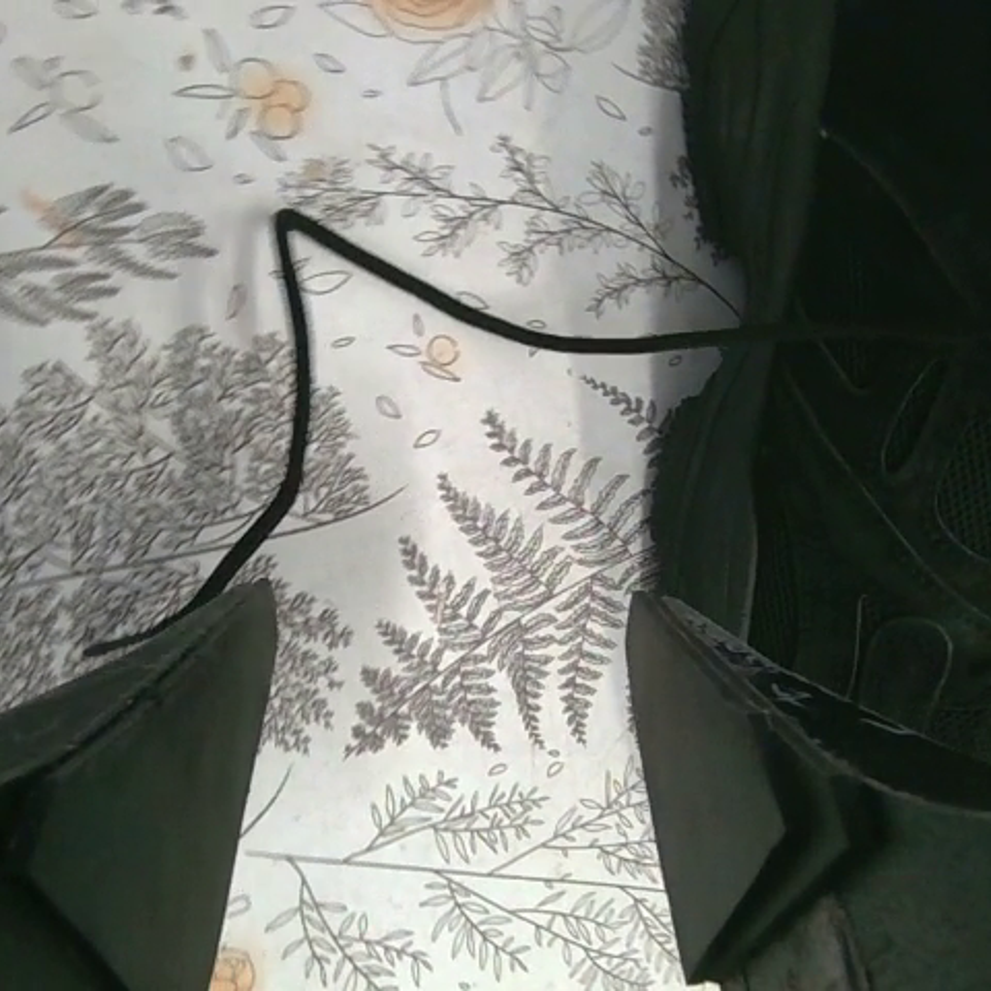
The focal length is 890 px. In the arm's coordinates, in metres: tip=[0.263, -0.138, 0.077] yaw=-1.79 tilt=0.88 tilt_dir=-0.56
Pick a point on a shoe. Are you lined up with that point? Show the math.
Shoe: pixel (971, 160)
Going straight down, the gripper lands at: (347, 566)
Error right in the picture ≈ 0.099 m
Error up in the picture ≈ 0.083 m
Picture right, in the arm's axes = (cos(yaw), sin(yaw)) = (cos(-1.79), sin(-1.79)) = (-0.217, -0.976)
Picture up, in the arm's axes = (-sin(yaw), cos(yaw)) = (0.976, -0.217)
Move = error right × picture right + error up × picture up = 0.099 × (-0.217, -0.976) + 0.083 × (0.976, -0.217) = (0.060, -0.115) m
New position = tip + move = (0.263, -0.138) + (0.060, -0.115) = (0.323, -0.253) m
Length of the move = √(0.060² + (-0.115)²) = 0.130 m
Lined up (within 0.02 m)? 0.130 ≥ 0.02, so no
